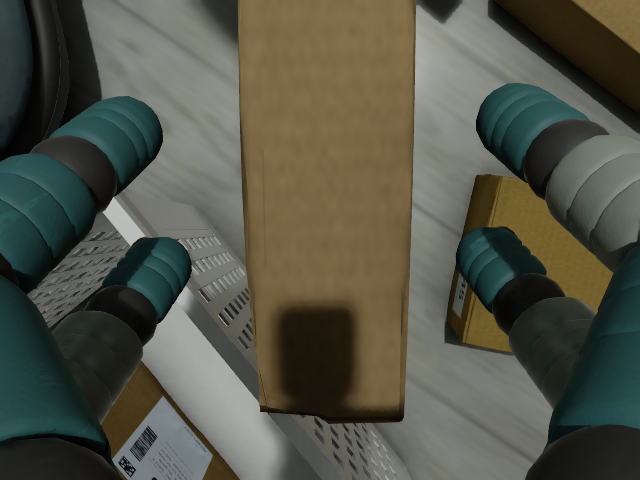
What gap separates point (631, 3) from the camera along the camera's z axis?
365mm

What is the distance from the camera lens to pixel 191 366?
0.484 meters

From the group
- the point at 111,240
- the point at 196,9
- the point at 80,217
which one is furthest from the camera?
the point at 196,9

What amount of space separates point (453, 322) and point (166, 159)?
282 millimetres

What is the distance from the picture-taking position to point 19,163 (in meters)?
0.086

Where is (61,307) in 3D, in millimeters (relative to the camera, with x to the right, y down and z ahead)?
(-216, 56, 447)

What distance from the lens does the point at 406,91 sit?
0.361 feet

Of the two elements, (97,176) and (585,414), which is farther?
(97,176)

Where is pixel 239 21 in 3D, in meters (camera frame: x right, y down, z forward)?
(-0.017, -0.045, 0.110)

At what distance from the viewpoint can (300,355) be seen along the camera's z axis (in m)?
0.120

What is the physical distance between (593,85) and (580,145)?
41.9 centimetres

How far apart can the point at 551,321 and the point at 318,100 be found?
2.56 inches

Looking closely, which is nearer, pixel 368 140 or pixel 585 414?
pixel 585 414

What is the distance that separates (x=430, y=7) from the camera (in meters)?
0.444

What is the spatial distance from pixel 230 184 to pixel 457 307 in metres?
0.219

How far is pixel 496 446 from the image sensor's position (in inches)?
19.17

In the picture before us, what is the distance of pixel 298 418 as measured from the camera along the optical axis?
0.276 m

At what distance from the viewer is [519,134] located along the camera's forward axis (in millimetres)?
101

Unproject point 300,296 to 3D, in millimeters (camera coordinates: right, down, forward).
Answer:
(-4, 12, 117)

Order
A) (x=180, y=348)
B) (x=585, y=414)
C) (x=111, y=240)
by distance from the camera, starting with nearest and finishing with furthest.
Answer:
(x=585, y=414) < (x=111, y=240) < (x=180, y=348)

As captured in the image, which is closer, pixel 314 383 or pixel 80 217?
pixel 80 217

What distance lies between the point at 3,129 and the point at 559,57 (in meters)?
0.429

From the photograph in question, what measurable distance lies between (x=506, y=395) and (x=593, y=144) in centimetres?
44.1
